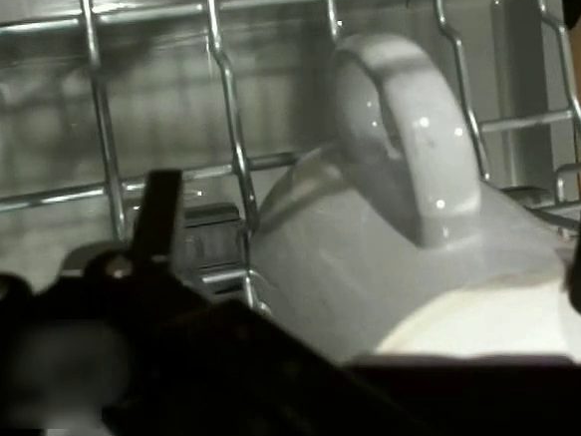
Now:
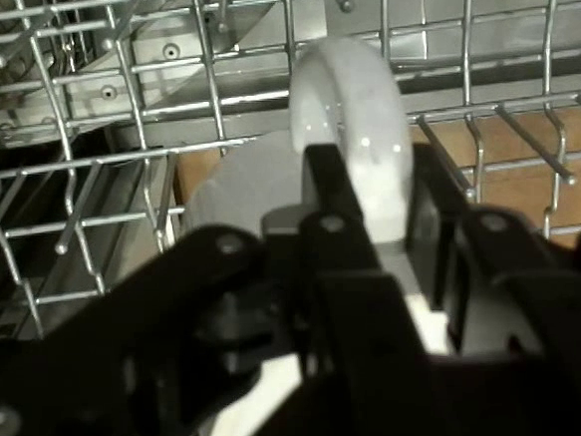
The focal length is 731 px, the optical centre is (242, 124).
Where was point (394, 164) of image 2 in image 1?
moved
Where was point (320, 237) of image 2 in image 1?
on the gripper
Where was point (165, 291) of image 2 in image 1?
on the gripper
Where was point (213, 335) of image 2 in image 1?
on the gripper
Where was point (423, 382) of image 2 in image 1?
on the gripper
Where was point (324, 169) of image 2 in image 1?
on the gripper
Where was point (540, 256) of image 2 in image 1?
on the gripper
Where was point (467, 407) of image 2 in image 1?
on the gripper
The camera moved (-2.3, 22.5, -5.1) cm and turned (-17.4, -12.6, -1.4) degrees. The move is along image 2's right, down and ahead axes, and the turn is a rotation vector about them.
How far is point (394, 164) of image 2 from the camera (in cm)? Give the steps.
Same point in image 1: it moved, so can't triangulate
Estimated depth ≈ 15.9 cm
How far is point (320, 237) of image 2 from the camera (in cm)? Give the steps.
Same point in image 1: it moves with the camera, so can't triangulate
Estimated depth ≈ 12.4 cm
